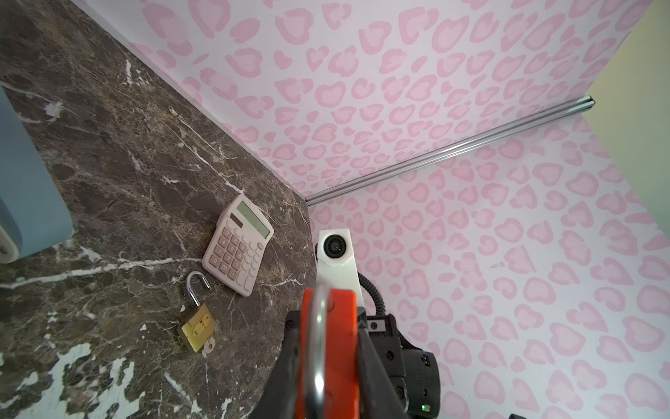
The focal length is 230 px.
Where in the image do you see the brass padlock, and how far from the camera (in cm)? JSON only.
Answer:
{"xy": [195, 326], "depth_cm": 31.1}

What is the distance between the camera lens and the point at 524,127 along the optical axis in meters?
0.750

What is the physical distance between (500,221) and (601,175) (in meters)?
0.279

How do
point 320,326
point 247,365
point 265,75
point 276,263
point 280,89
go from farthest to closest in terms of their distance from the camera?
point 276,263 → point 280,89 → point 265,75 → point 247,365 → point 320,326

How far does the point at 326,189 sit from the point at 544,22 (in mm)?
694

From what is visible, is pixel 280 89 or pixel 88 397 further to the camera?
pixel 280 89

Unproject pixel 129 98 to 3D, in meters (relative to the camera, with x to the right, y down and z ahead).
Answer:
(-0.278, -0.147, 0.333)

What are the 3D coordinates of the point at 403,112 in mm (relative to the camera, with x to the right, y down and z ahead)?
(212, -246, 641)

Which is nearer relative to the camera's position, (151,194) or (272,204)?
(151,194)

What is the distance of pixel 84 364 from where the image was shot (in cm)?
21.6

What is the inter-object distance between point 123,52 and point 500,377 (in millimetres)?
1037

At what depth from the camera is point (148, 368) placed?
0.263 m

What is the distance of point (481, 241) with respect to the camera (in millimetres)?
729

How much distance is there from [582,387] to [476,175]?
56.7 centimetres

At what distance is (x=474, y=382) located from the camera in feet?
2.112

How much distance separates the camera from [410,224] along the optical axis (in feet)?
2.680

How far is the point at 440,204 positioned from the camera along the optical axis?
2.619 ft

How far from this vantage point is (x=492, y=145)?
2.590 feet

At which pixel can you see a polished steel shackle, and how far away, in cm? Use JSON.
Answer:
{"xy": [316, 345], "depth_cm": 7.4}
